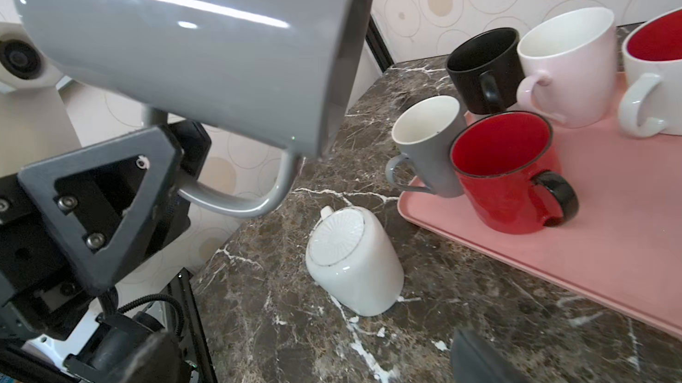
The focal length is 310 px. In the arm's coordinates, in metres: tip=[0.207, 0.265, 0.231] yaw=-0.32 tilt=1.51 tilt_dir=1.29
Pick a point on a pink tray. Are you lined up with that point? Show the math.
Pink tray: pixel (656, 247)
Where the gripper would land, going straight down: below the picture
Error right in the picture ~ 0.180 m
Error up in the picture ~ 0.127 m
Picture right, in the arm's axes = (cos(yaw), sin(yaw)) = (cos(-0.32), sin(-0.32)) = (0.949, -0.315)
Picture up, in the arm's axes = (-sin(yaw), cos(yaw)) = (0.315, 0.949)
Move = error right * picture right + error up * picture up = 0.180 * (0.949, -0.315) + 0.127 * (0.315, 0.949) = (0.211, 0.064) m
New position = tip + move = (0.207, 0.265) + (0.211, 0.064) = (0.418, 0.329) m
Distance to move = sqrt(0.211**2 + 0.064**2) = 0.220 m
Lined up (within 0.02 m)? 0.220 >= 0.02, so no
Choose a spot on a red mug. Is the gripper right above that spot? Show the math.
Red mug: pixel (502, 155)
Where the gripper would land, going straight down: below the picture
Error right in the picture ~ 0.134 m
Error up in the picture ~ 0.242 m
Picture right, in the arm's axes = (cos(yaw), sin(yaw)) = (cos(-0.32), sin(-0.32)) = (0.949, -0.315)
Picture up, in the arm's axes = (-sin(yaw), cos(yaw)) = (0.315, 0.949)
Move = error right * picture right + error up * picture up = 0.134 * (0.949, -0.315) + 0.242 * (0.315, 0.949) = (0.203, 0.187) m
New position = tip + move = (0.207, 0.265) + (0.203, 0.187) = (0.410, 0.452) m
Distance to move = sqrt(0.203**2 + 0.187**2) = 0.276 m
Lined up (within 0.02 m)? 0.276 >= 0.02, so no
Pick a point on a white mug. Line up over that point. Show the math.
White mug: pixel (352, 260)
Where the gripper would land, going straight down: below the picture
Error right in the picture ~ -0.043 m
Error up in the picture ~ 0.164 m
Picture right, in the arm's axes = (cos(yaw), sin(yaw)) = (cos(-0.32), sin(-0.32)) = (0.949, -0.315)
Picture up, in the arm's axes = (-sin(yaw), cos(yaw)) = (0.315, 0.949)
Move = error right * picture right + error up * picture up = -0.043 * (0.949, -0.315) + 0.164 * (0.315, 0.949) = (0.011, 0.169) m
New position = tip + move = (0.207, 0.265) + (0.011, 0.169) = (0.218, 0.434) m
Distance to move = sqrt(0.011**2 + 0.169**2) = 0.169 m
Lined up to begin with (within 0.02 m)? 0.169 >= 0.02, so no
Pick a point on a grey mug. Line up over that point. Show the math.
Grey mug: pixel (422, 126)
Where the gripper would land, going straight down: below the picture
Error right in the picture ~ 0.079 m
Error up in the picture ~ 0.313 m
Picture right, in the arm's axes = (cos(yaw), sin(yaw)) = (cos(-0.32), sin(-0.32)) = (0.949, -0.315)
Picture up, in the arm's axes = (-sin(yaw), cos(yaw)) = (0.315, 0.949)
Move = error right * picture right + error up * picture up = 0.079 * (0.949, -0.315) + 0.313 * (0.315, 0.949) = (0.174, 0.272) m
New position = tip + move = (0.207, 0.265) + (0.174, 0.272) = (0.381, 0.537) m
Distance to move = sqrt(0.174**2 + 0.272**2) = 0.323 m
Lined up to begin with (within 0.02 m)? 0.323 >= 0.02, so no
